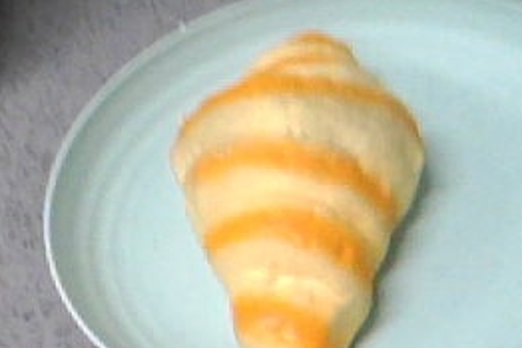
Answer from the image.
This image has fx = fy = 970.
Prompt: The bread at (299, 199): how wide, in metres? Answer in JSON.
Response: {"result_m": 0.077}

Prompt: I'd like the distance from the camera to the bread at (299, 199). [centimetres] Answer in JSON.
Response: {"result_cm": 30.0}

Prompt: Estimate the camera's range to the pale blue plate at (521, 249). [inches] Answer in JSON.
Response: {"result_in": 12.4}

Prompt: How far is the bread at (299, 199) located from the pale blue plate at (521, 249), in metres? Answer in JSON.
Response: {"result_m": 0.076}

